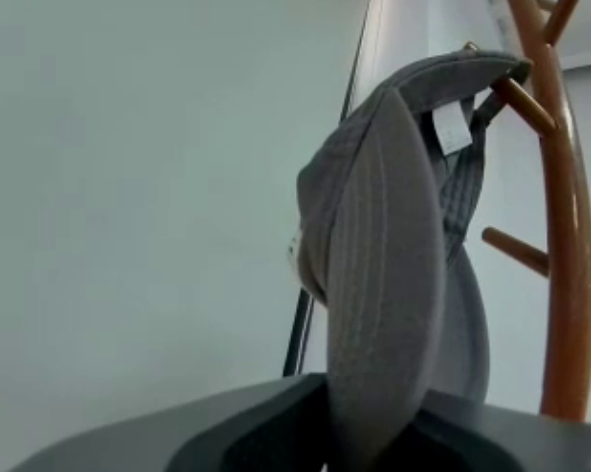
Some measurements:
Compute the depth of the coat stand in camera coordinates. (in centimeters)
~14.1 cm

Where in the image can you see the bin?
Not in this picture

